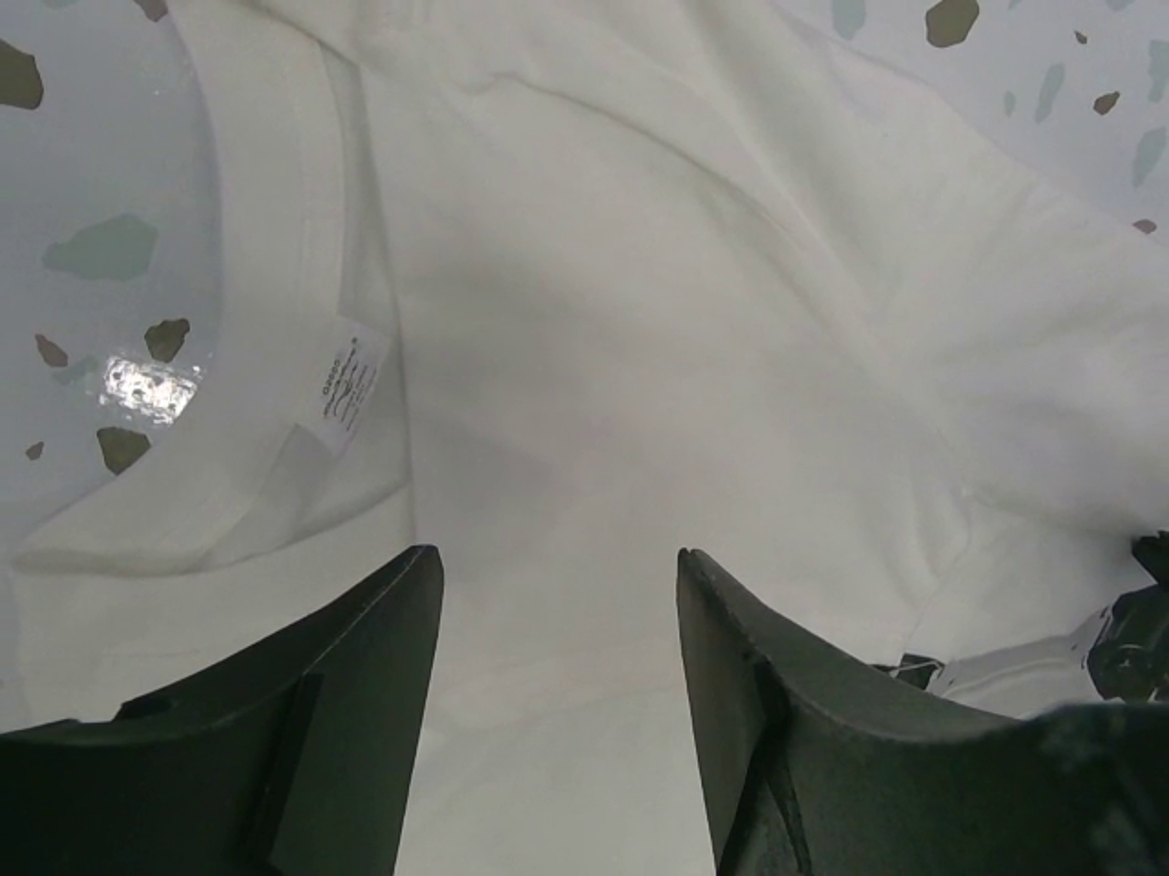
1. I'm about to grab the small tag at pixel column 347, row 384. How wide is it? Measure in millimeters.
about 13 mm
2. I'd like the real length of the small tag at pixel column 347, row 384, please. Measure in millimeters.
about 34 mm
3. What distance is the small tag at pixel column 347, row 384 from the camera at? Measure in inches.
about 7.5 in
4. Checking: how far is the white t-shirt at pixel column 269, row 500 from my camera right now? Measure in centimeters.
about 19.4 cm
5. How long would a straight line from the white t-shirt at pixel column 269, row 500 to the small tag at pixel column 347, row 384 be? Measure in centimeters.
about 3.9 cm
